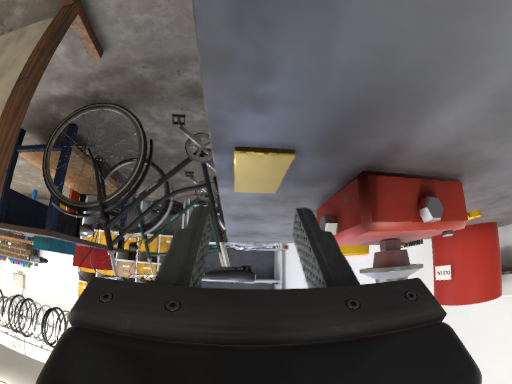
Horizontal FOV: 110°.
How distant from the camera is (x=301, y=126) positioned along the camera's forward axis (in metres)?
0.12

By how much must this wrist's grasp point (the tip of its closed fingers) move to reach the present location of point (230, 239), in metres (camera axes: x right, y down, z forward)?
(-0.049, 0.078, 0.368)

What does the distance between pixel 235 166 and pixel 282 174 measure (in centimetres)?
3.0

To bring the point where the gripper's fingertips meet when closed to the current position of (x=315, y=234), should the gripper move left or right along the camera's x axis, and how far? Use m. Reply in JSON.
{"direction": "right", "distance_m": 0.032}

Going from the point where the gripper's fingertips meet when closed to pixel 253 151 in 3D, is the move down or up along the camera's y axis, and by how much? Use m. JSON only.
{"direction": "up", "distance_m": 0.039}

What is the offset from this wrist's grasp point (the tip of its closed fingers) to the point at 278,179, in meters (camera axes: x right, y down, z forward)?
(0.017, -0.026, 0.008)

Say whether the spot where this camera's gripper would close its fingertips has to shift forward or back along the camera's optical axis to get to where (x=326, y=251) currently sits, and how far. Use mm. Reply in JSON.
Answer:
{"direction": "back", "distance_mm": 48}

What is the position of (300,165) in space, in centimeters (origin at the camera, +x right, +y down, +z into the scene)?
(2.7, -1.6, 15.8)

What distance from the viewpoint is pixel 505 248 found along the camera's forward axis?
464 mm

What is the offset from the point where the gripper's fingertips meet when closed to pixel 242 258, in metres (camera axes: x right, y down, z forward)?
(-0.202, 0.989, 3.777)

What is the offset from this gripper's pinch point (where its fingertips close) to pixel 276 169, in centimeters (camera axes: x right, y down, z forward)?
(1.4, -3.1, -0.9)

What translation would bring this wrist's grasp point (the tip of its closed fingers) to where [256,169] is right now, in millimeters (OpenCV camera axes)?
(2, -31, -8)

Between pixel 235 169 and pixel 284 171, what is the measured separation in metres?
0.03

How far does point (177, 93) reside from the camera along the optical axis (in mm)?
1405

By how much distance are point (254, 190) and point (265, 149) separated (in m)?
0.06

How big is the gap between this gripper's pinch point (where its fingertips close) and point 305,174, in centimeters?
4.7

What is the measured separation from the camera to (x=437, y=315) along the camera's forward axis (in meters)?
0.06

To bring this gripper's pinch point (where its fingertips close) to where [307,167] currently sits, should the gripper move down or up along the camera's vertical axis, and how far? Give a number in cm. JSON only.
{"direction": "up", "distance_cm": 3.3}

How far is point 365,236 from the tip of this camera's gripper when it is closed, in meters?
0.08

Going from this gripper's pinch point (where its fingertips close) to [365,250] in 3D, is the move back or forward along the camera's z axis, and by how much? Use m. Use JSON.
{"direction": "forward", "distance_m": 0.242}
